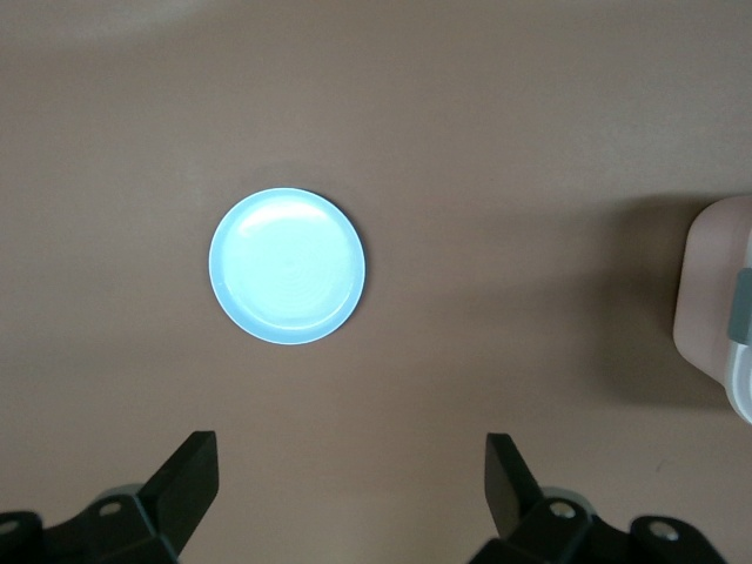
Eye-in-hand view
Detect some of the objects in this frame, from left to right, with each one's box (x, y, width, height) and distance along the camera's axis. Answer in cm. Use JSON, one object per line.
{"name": "light blue plate", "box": [209, 188, 156, 156], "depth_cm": 54.5}
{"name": "pink plastic container", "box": [673, 196, 79, 228], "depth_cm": 44.5}

